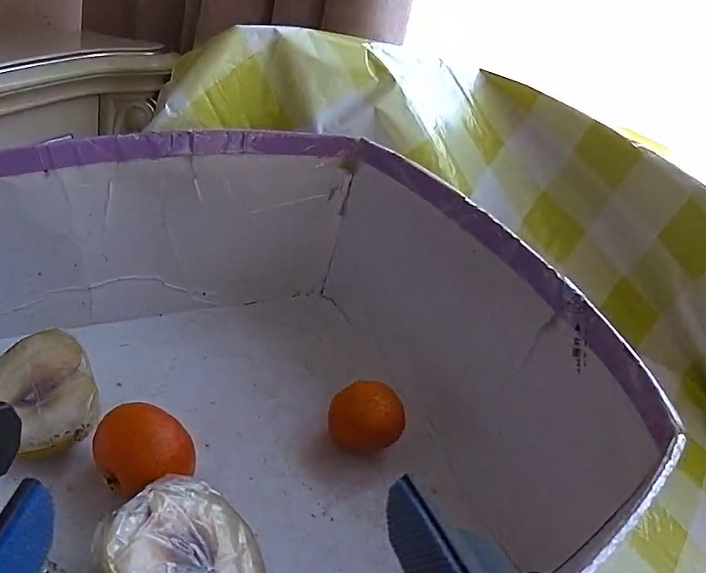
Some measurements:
please estimate depth for the spot at 110,443
(Unit: centimetres) Leave out the unit.
18.9
What is the depth separation between the spot at 373,441 and the spot at 250,363, the farther of the two, in centimetres? Leave out the unit.
4.7
Distance of the spot at 77,114 from the lens, in centimetres? Leave out the unit.
47.3
i need the depth for the spot at 547,144
(Unit: centimetres) Leave out the unit.
48.5
How far is the spot at 421,553 from where the picture was taken, in centimetres? Leave out the unit.
8.9
camera to the spot at 504,430 distance pls
(Unit: centimetres) Leave out the unit.
24.3
Report the point-to-point distance between the spot at 110,443 and the spot at 547,144. (Unit: centimetres) Leave out the unit.
46.6
